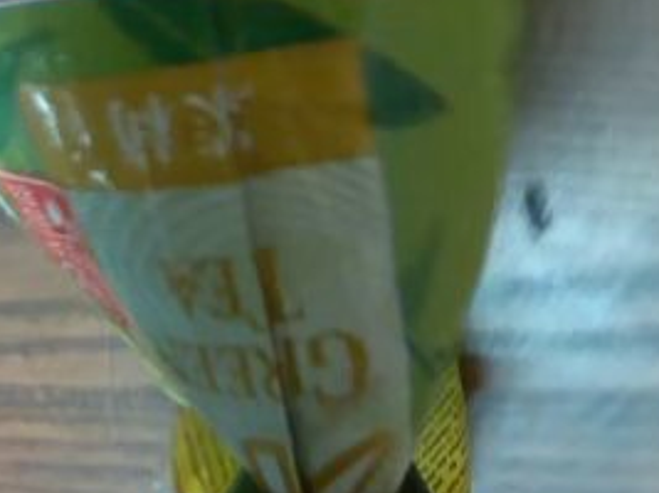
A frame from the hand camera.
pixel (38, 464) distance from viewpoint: 16.6 centimeters.
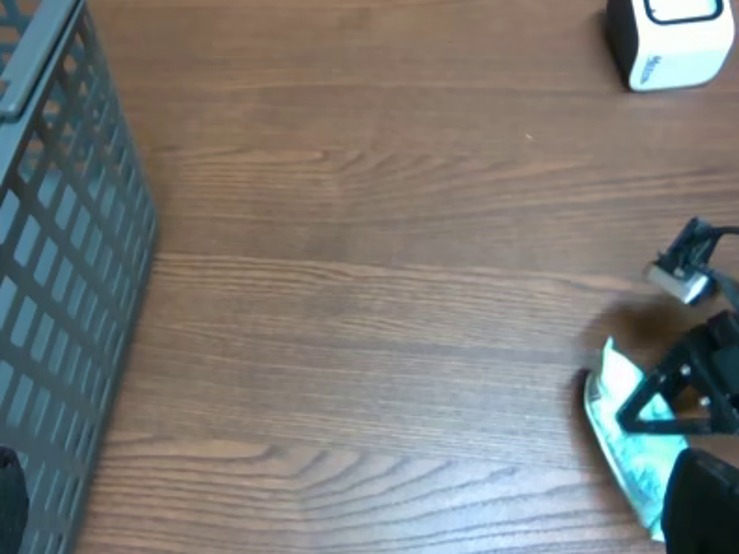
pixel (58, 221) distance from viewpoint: 34.1 centimeters.
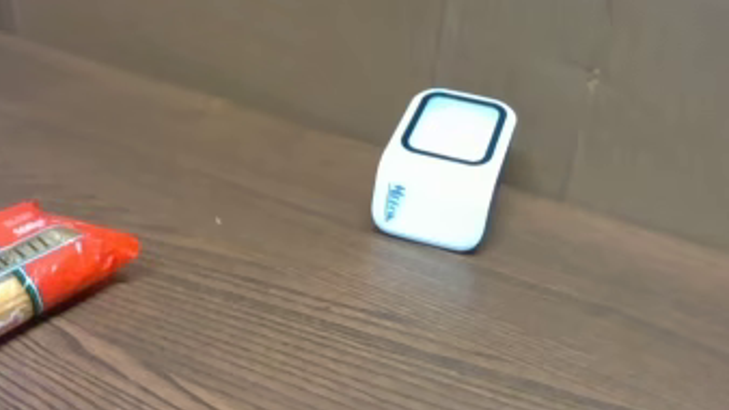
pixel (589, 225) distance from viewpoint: 59.3 centimeters.
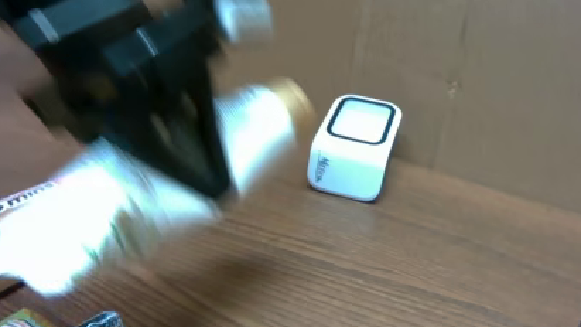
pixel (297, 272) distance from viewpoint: 40.4 centimeters.
